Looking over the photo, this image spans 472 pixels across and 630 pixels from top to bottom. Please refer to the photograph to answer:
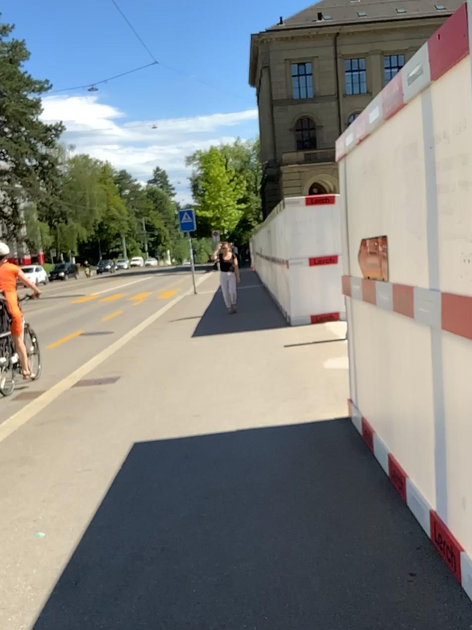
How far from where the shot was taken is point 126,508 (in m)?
4.42

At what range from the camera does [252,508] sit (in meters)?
4.23

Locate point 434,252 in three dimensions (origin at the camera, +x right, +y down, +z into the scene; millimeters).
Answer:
(798, -248, 3224)

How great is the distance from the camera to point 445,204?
3.07 metres

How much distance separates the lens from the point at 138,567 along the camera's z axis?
3.55 meters

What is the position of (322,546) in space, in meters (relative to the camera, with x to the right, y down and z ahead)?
(0.41, 1.07, 3.63)

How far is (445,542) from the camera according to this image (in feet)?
10.9

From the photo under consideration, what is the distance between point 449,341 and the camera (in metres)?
3.02

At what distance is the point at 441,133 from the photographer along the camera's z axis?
10.2ft

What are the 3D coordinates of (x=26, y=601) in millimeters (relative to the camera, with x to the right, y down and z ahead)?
(-898, 1226, 3334)

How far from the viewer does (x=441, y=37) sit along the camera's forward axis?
2961mm

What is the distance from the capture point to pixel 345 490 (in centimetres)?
443
